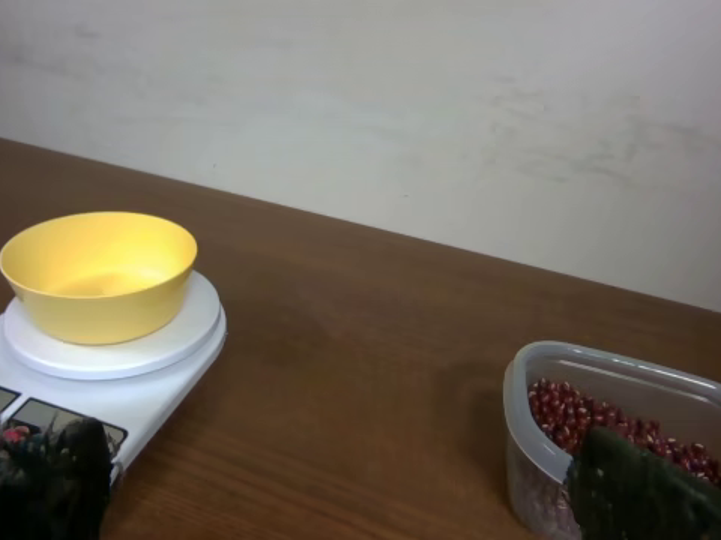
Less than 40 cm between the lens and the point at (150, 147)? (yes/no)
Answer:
no
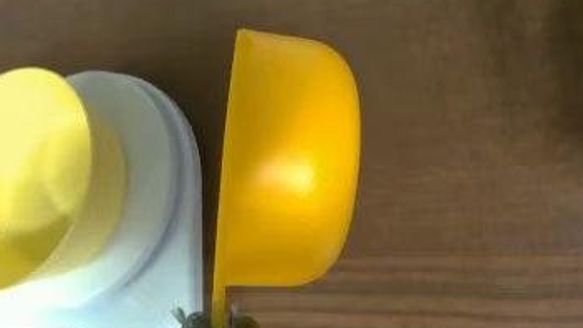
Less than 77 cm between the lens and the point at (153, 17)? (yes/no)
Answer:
yes
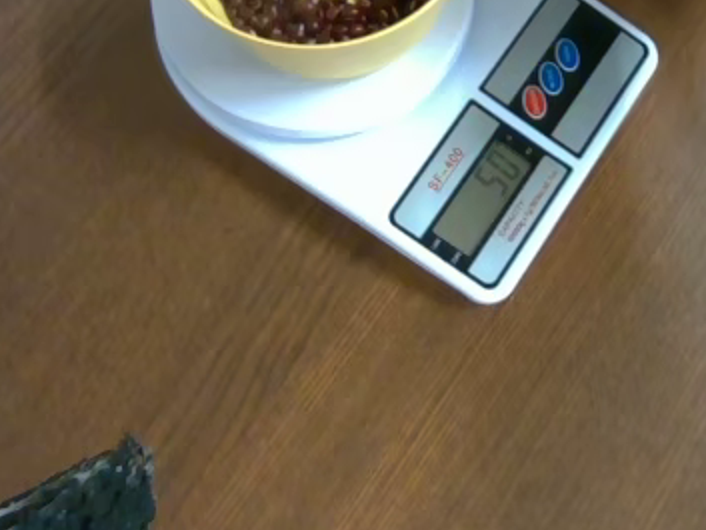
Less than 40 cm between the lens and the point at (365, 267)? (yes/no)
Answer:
yes
